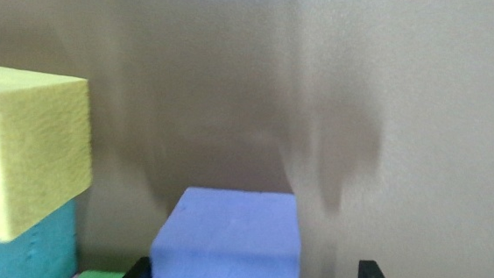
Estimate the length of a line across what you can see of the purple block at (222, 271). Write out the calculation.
Real size ≈ 5.6 cm
Edge pixels: (151, 271), (299, 271)
Size in pixels = 299 - 151 = 148 px
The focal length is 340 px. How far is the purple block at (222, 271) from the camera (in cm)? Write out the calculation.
Distance = focal length * real size / size in pixels = 340 * 5.6 / 148 = 12.9 cm
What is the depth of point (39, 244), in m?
0.166
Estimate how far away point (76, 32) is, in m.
0.164
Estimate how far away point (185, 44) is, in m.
0.164
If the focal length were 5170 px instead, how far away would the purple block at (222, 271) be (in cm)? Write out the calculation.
Distance = focal length * real size / size in pixels = 5170 * 5.6 / 148 = 195.6 cm
